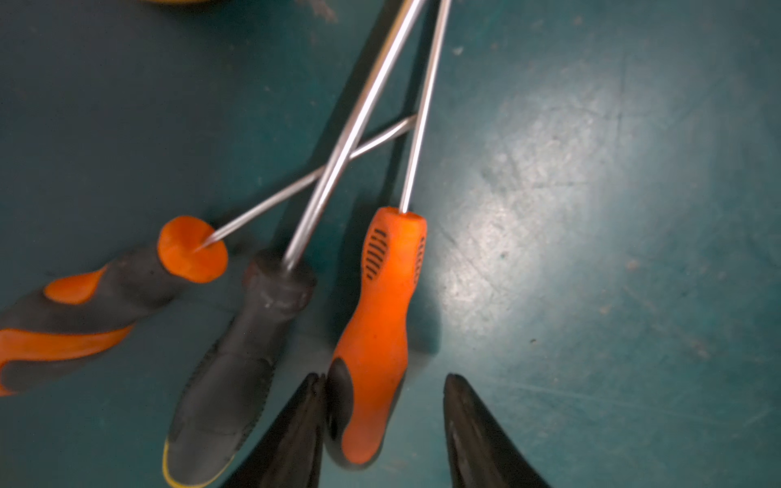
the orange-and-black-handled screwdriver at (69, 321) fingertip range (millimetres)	94
